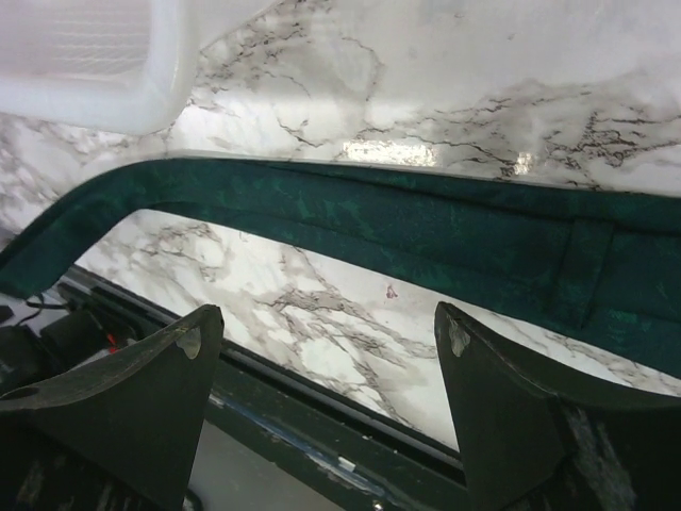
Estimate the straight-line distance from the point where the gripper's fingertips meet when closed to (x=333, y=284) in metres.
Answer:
0.112

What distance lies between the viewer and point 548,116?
0.152 metres

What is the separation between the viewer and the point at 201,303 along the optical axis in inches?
14.79

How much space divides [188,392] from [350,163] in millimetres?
137

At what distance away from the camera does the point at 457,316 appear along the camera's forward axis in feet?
0.407

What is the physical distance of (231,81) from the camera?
0.760 feet

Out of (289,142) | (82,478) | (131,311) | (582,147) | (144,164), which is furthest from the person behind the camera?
(131,311)

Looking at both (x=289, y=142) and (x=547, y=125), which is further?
(x=289, y=142)

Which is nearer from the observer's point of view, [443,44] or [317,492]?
[443,44]

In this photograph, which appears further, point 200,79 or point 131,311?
point 131,311

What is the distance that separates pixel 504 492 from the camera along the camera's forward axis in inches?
3.35

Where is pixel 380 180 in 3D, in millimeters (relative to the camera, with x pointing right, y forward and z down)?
(18, 200, -37)

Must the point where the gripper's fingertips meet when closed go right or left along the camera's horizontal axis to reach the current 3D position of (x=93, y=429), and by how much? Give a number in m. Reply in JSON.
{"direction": "left", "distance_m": 0.037}

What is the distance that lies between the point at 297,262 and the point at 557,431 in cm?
21.9

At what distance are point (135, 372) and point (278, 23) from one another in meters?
0.176

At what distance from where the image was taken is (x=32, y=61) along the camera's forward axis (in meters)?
0.163

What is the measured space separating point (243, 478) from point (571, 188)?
52.4 cm

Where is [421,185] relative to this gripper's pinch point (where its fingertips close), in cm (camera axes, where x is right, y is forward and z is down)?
(4.1, 3.9, -5.2)

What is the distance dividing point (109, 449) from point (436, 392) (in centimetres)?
20.9

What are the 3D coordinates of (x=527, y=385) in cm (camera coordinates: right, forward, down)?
(3.3, 7.5, 2.3)

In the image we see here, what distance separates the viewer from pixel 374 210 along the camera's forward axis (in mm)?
205

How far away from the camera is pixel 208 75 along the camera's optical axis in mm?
239

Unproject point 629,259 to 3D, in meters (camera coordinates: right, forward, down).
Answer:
(0.104, 0.150, 0.001)

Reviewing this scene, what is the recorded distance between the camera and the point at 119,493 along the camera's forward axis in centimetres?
8.1

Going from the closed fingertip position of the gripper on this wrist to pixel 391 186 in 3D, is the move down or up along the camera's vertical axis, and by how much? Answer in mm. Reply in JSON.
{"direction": "up", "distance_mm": 53}

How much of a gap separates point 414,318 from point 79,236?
26.5cm

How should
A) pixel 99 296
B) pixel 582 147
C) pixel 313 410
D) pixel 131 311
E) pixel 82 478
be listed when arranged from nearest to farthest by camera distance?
pixel 82 478, pixel 582 147, pixel 313 410, pixel 131 311, pixel 99 296
